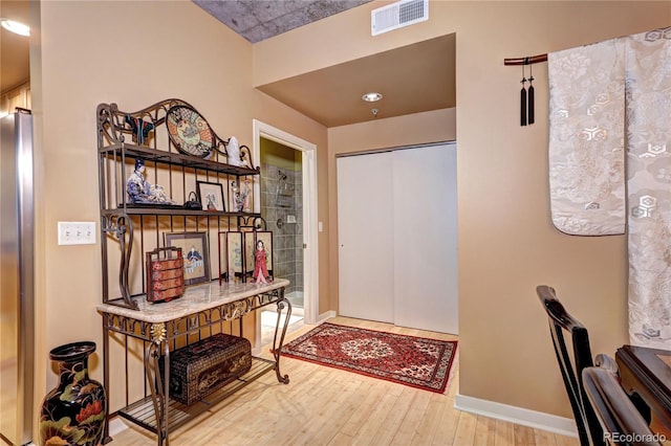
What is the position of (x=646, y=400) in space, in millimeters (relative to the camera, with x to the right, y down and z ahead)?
(771, 441, 792)

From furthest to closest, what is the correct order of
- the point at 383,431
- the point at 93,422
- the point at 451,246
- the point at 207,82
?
the point at 451,246 → the point at 207,82 → the point at 383,431 → the point at 93,422

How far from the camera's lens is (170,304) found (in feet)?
5.43

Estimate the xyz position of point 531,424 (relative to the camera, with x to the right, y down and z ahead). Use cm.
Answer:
(109, 113, 179)

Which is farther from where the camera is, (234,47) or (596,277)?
(234,47)

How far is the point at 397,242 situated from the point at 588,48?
230cm

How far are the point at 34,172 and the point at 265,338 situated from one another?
2302mm

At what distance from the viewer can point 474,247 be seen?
194 cm

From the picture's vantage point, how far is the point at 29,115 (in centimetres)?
154

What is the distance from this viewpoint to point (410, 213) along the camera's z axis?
3482 millimetres

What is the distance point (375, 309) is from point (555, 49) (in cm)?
286

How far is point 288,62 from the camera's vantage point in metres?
2.58

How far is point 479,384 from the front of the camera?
192cm

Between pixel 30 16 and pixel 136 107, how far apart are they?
0.56m

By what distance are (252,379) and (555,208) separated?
6.78ft

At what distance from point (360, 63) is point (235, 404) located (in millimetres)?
2491

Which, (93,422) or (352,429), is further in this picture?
(352,429)

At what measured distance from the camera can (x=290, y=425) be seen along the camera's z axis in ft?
6.00

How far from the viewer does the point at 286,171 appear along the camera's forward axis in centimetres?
451

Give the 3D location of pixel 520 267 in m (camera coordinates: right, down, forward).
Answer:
(1.06, 0.25, 1.82)

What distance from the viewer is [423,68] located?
2414 mm

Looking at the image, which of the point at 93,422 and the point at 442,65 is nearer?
the point at 93,422

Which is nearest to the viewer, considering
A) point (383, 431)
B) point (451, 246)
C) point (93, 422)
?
point (93, 422)
